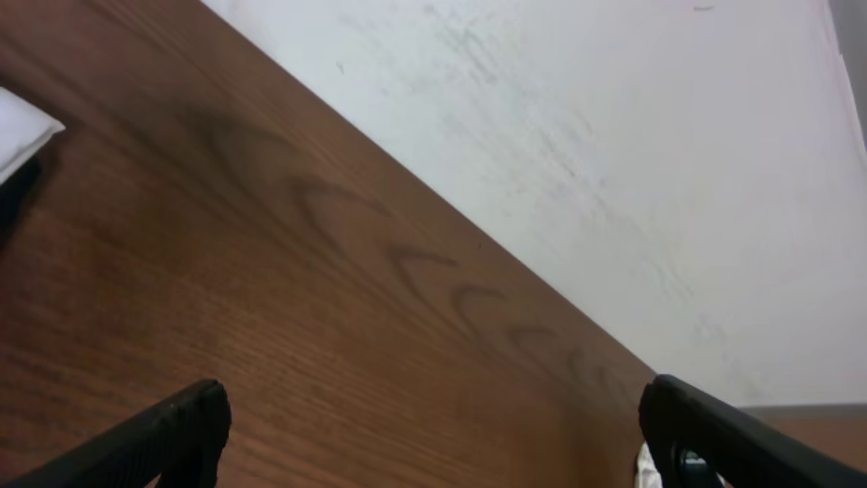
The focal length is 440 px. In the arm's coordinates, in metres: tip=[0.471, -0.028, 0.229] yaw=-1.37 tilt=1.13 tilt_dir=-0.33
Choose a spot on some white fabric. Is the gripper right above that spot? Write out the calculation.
White fabric: at (29, 128)
Spot straight below the gripper: (119, 427)
Error right in the picture: about -0.085 m
Error up in the picture: about 0.124 m
Picture right, in the arm's axes = (cos(yaw), sin(yaw)) = (cos(-1.37), sin(-1.37)) = (0.199, -0.980)
Picture up, in the arm's axes = (-sin(yaw), cos(yaw)) = (0.980, 0.199)
Move = error right * picture right + error up * picture up = -0.085 * (0.199, -0.980) + 0.124 * (0.980, 0.199) = (0.105, 0.108) m
Goal = tip + move = (0.471, -0.028) + (0.105, 0.108) = (0.576, 0.080) m
Length of the move = sqrt(0.105^2 + 0.108^2) = 0.151 m
Lined up (within 0.02 m)? 0.151 >= 0.02, so no
